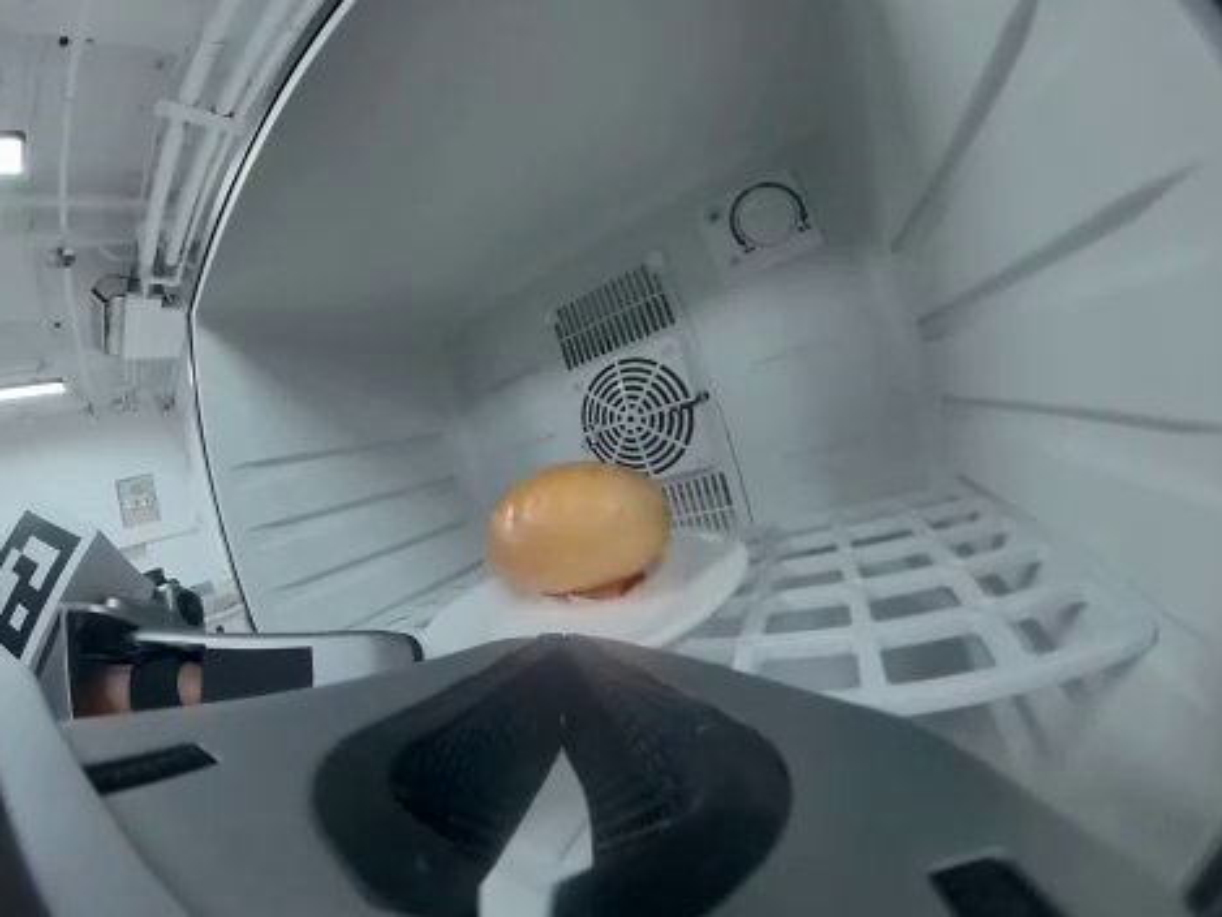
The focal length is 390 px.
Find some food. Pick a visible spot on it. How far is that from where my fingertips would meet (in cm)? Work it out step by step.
Where the fingertips would meet: at (543, 624), depth ≈ 10.7 cm
Food: at (582, 527), depth ≈ 17.2 cm
Forward = object depth - fingertip depth = 17.2 - 10.7 = 6.5 cm
Right of the fingertips ≈ 1.3 cm
Down from the fingertips ≈ -1.4 cm
Total distance = √(forward² + right² + down²) = √(6.5² + 1.3² + (-1.4)²) = 6.8 cm
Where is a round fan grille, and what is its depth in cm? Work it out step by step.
Location: (639, 407)
Edge pixels: (583, 397), (691, 428)
Apparent span = √((691 - 583)² + (428 - 397)²) = 112 px
True span ≈ 8.1 cm
Depth = focal length × true span / apparent span = 390 × 8.1 / 112 = 28.2 cm
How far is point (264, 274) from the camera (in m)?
0.195
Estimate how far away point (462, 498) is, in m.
0.348
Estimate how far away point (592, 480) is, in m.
0.181
